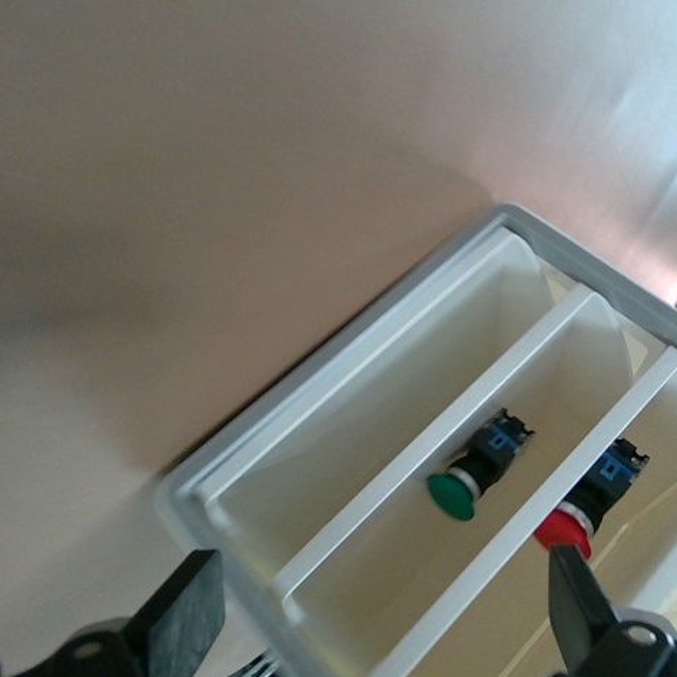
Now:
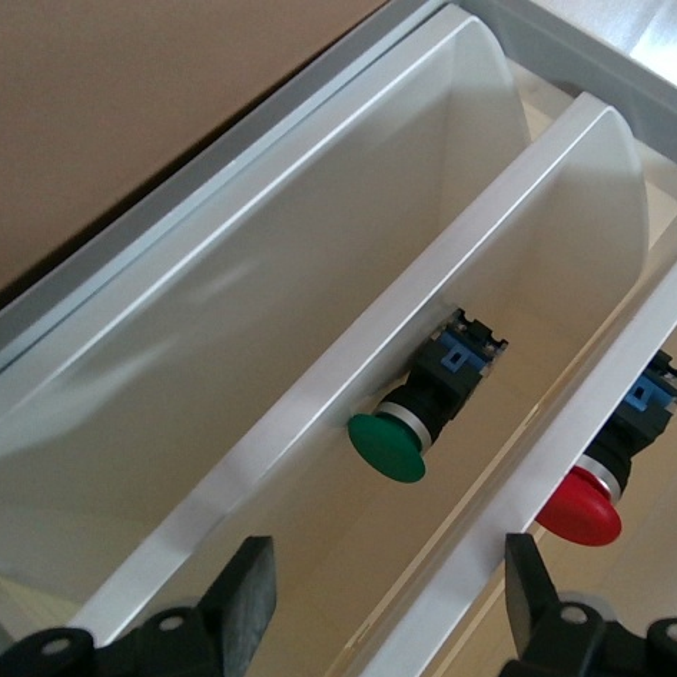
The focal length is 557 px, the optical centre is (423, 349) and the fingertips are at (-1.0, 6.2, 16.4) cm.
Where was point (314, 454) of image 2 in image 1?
[406, 498]
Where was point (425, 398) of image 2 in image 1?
[478, 466]
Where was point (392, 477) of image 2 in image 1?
[454, 517]
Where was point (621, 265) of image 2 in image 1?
[616, 382]
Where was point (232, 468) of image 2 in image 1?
[354, 507]
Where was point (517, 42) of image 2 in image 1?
[542, 248]
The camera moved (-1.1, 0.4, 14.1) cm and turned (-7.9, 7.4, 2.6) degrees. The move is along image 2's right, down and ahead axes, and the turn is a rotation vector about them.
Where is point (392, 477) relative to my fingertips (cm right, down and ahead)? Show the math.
Match in image 1: (454, 517)
Lens distortion: small
Corrected for the turn = (454, 517) rotated by (7.9, -7.4, -2.6) degrees = (388, 436)
Shift in y = 436 − 477 = -41 px
Pixels from centre = 436 − 349 = 87 px
Depth = (focal length × move down − pixels from centre × move ahead) / shift = (557 × 0.4 − 87 × 14.1) / (-41) = (222.8 − 1226.7) / (-41) = -1003.9 / (-41) = 24.5 cm
Right of the camera = (x − centre x) × depth / focal length = (392 − 423) × 24.5 / 557 = -1.4 cm
Down from the camera = (y − centre y) × depth / focal length = (477 − 349) × 24.5 / 557 = 5.6 cm
Offset = (right, down, depth) − fingertips = (-1.4, 5.6, 24.5) − (-1.0, 6.2, 16.4) = (-0.4, -0.6, 8.1) cm
Would the fingertips close on that exact spot? no
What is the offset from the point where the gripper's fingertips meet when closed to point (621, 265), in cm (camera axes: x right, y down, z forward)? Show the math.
Match in image 1: (616, 382)
Lens distortion: small
Corrected for the turn = (616, 382) rotated by (7.9, -7.4, -2.6) degrees = (538, 298)
Shift in x = 538 − 621 = -83 px
Pixels from centre = 538 − 423 = 115 px
Depth = (focal length × move right − pixels from centre × move ahead) / shift = (557 × (-1.1) − 115 × 14.1) / (-83) = (-612.7 − 1621.5) / (-83) = -2234.2 / (-83) = 26.9 cm
Right of the camera = (x − centre x) × depth / focal length = (621 − 423) × 26.9 / 557 = 9.6 cm
Down from the camera = (y − centre y) × depth / focal length = (265 − 349) × 26.9 / 557 = -4.1 cm
Offset = (right, down, depth) − fingertips = (9.6, -4.1, 26.9) − (-1.0, 6.2, 16.4) = (10.6, -10.3, 10.5) cm
Would the fingertips close on that exact spot? no
